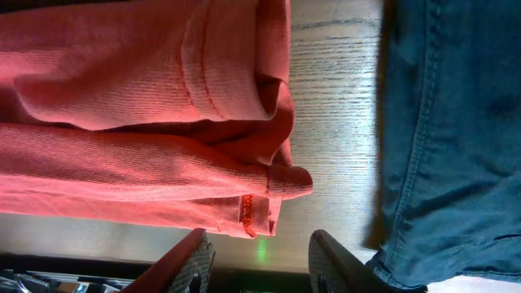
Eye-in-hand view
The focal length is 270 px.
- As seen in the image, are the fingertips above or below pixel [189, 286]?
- Above
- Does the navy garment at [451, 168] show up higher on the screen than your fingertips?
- Yes
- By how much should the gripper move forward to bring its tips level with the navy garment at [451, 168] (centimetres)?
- 1.1 cm
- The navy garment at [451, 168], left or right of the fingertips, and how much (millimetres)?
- Right by 69 mm
